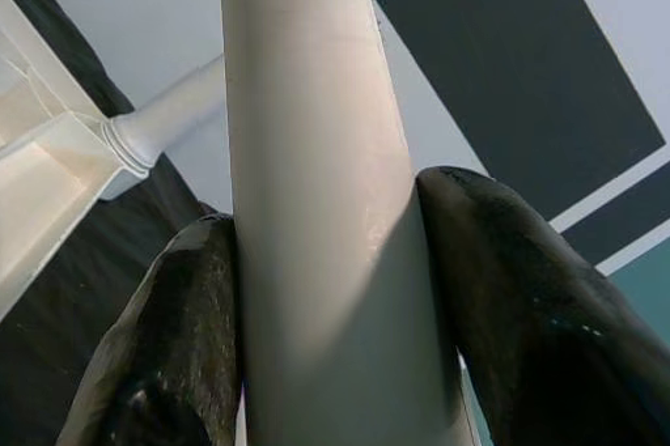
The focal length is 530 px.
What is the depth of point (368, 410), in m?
0.071
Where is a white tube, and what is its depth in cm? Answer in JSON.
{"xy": [344, 389], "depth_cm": 7.2}
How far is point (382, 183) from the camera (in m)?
0.086
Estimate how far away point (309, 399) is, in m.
0.073
